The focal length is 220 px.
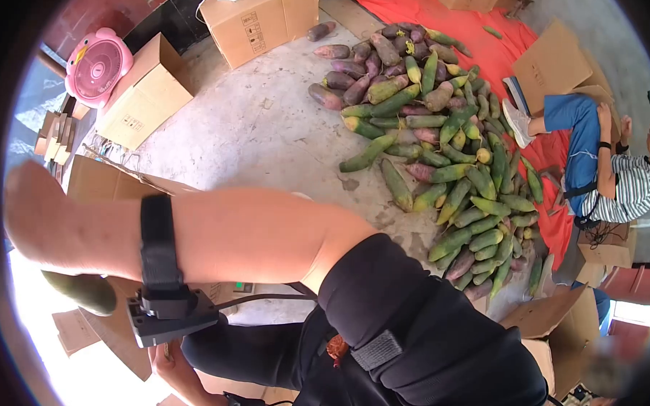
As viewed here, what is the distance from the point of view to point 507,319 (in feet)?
2.036

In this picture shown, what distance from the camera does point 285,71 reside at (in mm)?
866

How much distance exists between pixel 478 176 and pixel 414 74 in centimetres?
45.1

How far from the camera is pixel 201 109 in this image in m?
0.871

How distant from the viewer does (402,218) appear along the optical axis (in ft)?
2.551

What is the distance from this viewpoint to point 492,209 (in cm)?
63.2

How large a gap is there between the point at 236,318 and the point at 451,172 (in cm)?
97.3

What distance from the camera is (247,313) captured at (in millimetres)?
762

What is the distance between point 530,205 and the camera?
0.636m

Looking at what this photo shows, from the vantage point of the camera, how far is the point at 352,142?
0.809 metres

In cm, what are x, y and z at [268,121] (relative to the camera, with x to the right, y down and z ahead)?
(-23.4, -33.2, 84.4)

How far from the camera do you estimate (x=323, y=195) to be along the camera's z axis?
79.1cm

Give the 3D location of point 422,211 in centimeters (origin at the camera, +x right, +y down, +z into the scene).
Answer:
(35.6, 3.2, 75.6)

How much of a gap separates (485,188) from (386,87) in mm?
506

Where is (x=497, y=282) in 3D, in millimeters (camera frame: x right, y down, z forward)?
(679, 325, 645)

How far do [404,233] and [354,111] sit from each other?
1.597 feet

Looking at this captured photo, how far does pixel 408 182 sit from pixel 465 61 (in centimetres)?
81.7

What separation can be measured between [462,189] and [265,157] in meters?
0.728
